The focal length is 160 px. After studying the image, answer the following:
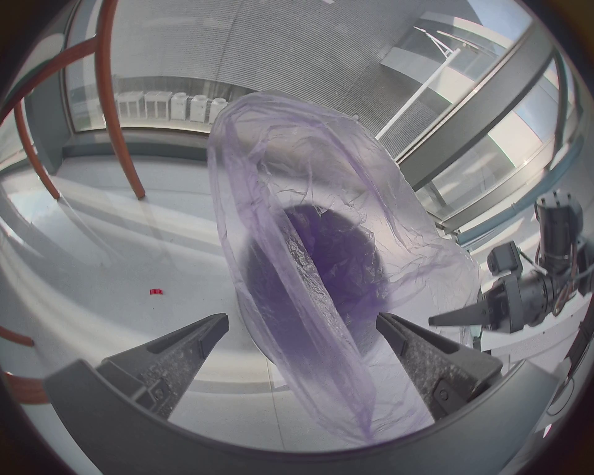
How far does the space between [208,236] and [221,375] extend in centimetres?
31.1

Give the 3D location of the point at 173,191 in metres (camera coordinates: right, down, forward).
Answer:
(-0.341, -0.125, 0.362)

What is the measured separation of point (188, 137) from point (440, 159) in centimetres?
93.7

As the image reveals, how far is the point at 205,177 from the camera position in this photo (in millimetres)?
428

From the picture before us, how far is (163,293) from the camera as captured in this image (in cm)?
26.4

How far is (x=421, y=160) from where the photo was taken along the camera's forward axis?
567 mm

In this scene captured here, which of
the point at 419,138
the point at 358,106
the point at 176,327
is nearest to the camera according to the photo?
the point at 176,327

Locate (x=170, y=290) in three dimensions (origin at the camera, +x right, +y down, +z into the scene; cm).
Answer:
(-26.9, 11.2, 27.3)

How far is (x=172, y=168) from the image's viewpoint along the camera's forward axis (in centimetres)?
38.5

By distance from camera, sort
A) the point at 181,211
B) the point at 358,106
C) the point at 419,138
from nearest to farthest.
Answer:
the point at 181,211
the point at 358,106
the point at 419,138

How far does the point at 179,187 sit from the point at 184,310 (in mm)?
322

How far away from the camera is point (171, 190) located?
1.185 ft

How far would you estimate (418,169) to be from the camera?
0.585 m

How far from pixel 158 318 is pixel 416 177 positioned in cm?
97.6

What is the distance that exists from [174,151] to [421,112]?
0.903 meters

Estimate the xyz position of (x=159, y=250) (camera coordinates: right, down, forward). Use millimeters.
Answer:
(-314, 29, 295)

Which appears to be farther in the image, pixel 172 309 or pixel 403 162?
pixel 403 162

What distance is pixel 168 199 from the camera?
0.349 meters

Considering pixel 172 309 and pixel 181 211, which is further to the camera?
pixel 181 211

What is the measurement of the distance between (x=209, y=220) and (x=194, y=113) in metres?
0.350

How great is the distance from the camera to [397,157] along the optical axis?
65.5 cm

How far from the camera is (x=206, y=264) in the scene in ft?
1.095

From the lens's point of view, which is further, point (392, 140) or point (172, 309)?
point (392, 140)
